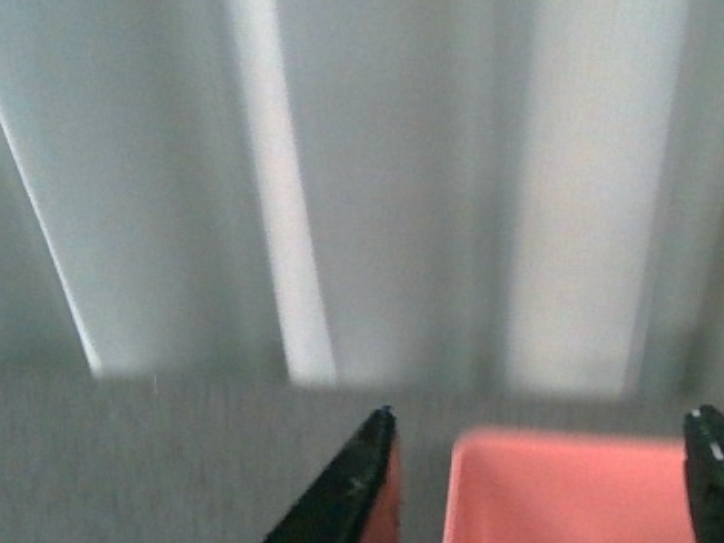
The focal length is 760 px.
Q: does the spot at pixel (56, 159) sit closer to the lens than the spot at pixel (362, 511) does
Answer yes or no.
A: no
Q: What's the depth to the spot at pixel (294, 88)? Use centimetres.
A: 39.8 cm
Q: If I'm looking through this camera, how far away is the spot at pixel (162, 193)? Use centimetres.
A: 49.8 cm
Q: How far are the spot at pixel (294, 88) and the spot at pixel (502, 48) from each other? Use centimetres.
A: 11.3 cm
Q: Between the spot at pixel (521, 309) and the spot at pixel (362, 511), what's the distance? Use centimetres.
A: 42.2 cm
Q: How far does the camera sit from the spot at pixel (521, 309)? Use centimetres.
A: 49.0 cm
